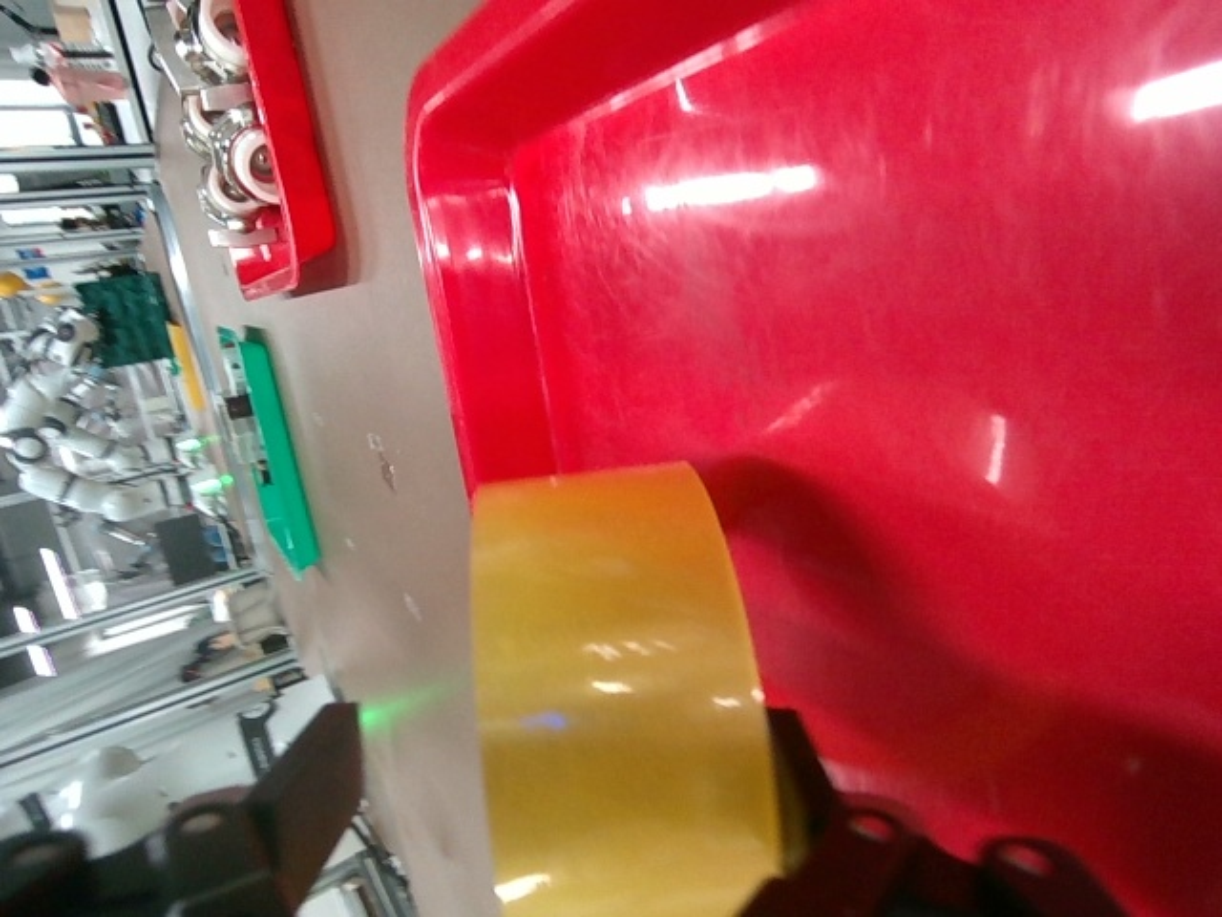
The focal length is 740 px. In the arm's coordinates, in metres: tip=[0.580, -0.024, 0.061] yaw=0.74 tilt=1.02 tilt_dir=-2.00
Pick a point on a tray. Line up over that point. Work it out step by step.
Tray: at (871, 258)
Spot straight below the gripper: (766, 628)
Gap right in the picture ≈ 0.017 m
Gap up in the picture ≈ 0.098 m
Picture right, in the arm's axes = (cos(yaw), sin(yaw)) = (cos(0.74), sin(0.74)) = (0.738, 0.674)
Picture up, in the arm's axes = (-sin(yaw), cos(yaw)) = (-0.674, 0.738)
Move = gap right · picture right + gap up · picture up = 0.017 · (0.738, 0.674) + 0.098 · (-0.674, 0.738) = (-0.054, 0.084) m
New position = tip + move = (0.580, -0.024) + (-0.054, 0.084) = (0.526, 0.060) m
Distance to move = √((-0.054)² + 0.084²) = 0.100 m
Lined up before the move (within 0.02 m)? 0.100 ≥ 0.02, so no
